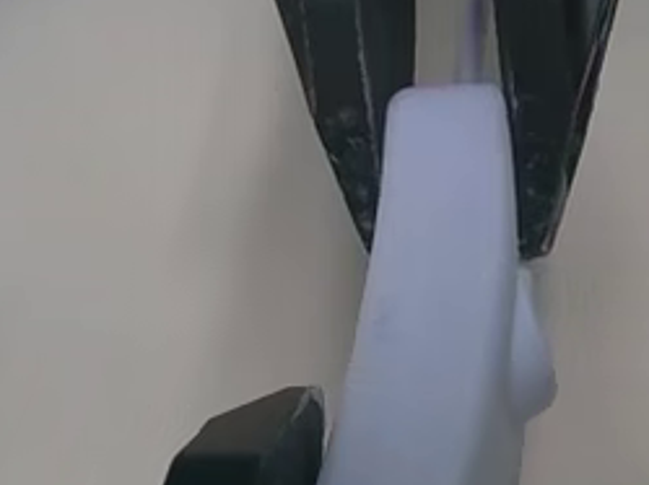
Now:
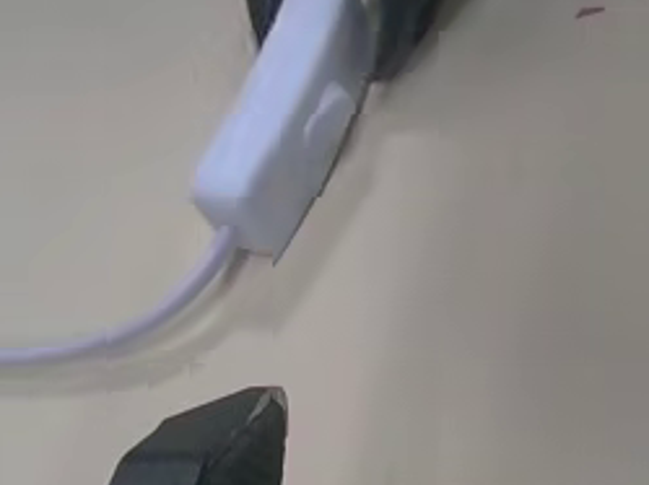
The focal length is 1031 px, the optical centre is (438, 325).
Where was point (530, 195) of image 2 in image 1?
out of view
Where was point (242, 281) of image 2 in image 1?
out of view
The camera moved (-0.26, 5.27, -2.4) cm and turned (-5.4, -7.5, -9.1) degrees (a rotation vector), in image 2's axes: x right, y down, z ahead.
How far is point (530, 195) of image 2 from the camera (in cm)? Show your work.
Same point in image 1: out of view, so can't triangulate
Depth by eye ≈ 20.5 cm
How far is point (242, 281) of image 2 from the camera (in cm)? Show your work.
Same point in image 1: out of view, so can't triangulate
Depth by eye ≈ 21.2 cm
